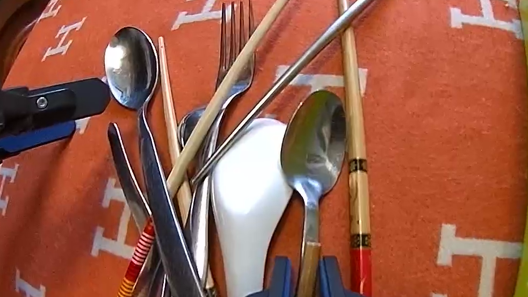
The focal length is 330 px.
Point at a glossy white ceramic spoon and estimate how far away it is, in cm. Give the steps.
Position in the image: (251, 194)
Opposite edges: (215, 222), (280, 216)
Size in the image = √((280 − 215)² + (222 − 216)²) = 65 px
True size ≈ 2.6 cm
Depth = focal length × true size ÷ size in the image = 330 × 2.6 ÷ 65 = 13.2 cm
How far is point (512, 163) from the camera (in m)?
0.124
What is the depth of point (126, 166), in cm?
15.2
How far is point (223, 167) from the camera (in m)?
0.139
